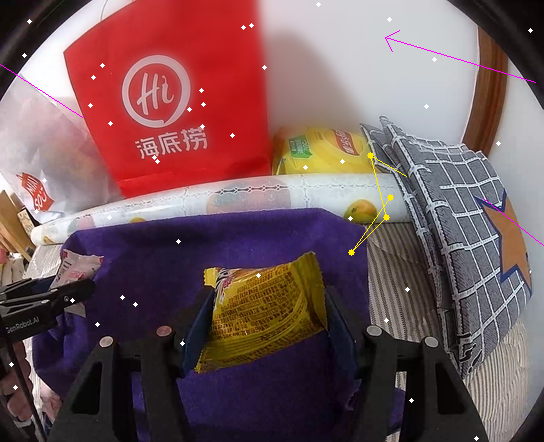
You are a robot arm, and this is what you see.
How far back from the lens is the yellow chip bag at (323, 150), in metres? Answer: Close to 0.244 m.
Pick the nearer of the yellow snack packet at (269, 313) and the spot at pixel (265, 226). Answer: It's the yellow snack packet at (269, 313).
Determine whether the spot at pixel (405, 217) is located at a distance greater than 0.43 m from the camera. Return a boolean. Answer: false
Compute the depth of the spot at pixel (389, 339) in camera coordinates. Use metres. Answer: About 0.064 m.
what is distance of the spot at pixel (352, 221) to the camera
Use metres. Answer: Maybe 0.205 m.
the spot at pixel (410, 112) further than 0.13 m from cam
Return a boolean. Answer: true
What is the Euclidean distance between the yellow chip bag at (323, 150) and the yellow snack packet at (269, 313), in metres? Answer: My estimate is 0.223 m.
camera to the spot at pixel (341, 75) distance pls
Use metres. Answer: Estimated at 0.238 m.
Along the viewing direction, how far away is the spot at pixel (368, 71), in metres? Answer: 0.225 m or so.
